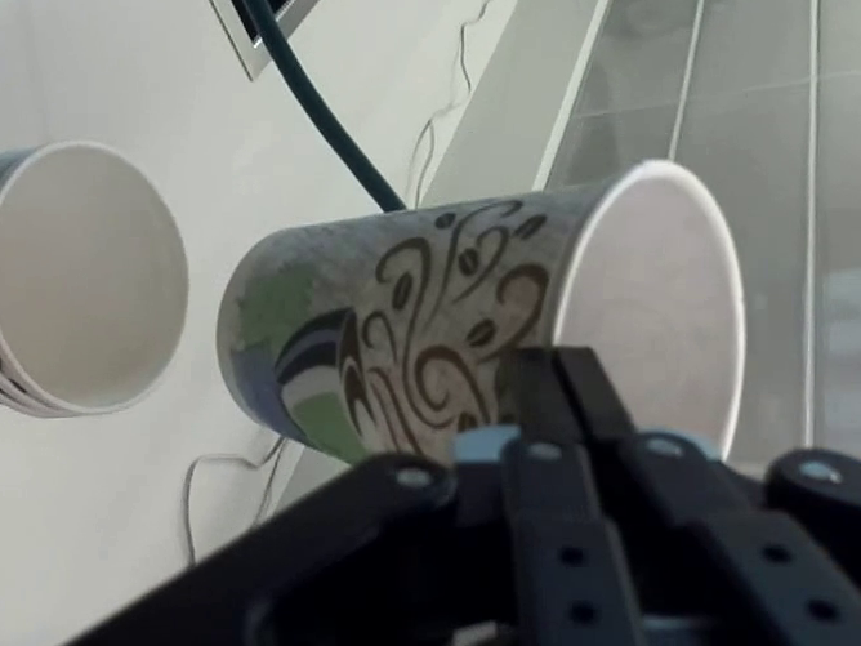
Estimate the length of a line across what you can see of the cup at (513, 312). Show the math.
Physical size: about 13.5 cm
Endpoints: (218, 322), (741, 305)
Apparent size = sqrt((741 - 218)^2 + (322 - 305)^2) = 523 px
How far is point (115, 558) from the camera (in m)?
0.467
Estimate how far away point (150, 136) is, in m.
0.513
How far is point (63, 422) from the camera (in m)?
0.447
